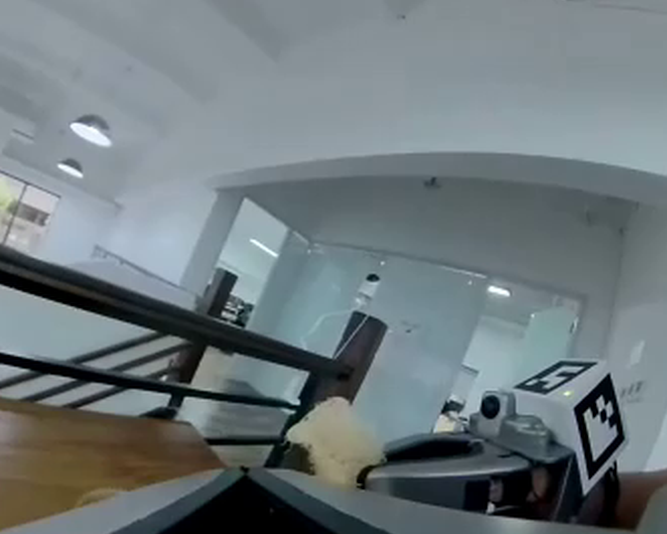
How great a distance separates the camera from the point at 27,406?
1.165 ft

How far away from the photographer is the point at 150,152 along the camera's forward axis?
15.695 feet

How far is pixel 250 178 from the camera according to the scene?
2.802 metres

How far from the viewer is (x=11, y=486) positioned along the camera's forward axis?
191mm

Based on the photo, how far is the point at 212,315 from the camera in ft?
7.582

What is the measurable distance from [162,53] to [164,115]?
1207 millimetres

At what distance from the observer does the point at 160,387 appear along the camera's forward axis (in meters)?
0.708

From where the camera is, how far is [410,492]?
0.153 metres

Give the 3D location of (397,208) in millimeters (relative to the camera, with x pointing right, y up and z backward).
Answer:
(707, 636, -3451)

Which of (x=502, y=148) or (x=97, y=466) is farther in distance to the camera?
(x=502, y=148)

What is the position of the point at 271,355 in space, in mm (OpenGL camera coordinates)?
(-209, -308, -1011)

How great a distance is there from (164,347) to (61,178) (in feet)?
17.839

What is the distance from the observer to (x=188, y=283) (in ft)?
10.350

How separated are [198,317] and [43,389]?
1808 mm

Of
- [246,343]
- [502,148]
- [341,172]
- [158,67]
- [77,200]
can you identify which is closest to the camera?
[246,343]

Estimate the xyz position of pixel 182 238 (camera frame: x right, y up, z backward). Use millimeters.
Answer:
(-1802, 392, -3400)

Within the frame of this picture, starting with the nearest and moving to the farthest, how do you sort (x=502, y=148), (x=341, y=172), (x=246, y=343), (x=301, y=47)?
1. (x=246, y=343)
2. (x=502, y=148)
3. (x=341, y=172)
4. (x=301, y=47)

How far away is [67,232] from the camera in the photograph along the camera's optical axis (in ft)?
15.480

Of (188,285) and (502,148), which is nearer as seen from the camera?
(502,148)

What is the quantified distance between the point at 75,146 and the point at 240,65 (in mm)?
4190

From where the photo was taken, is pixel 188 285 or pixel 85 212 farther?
pixel 85 212

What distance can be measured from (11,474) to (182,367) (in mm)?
2215

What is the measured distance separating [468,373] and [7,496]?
6.733 m
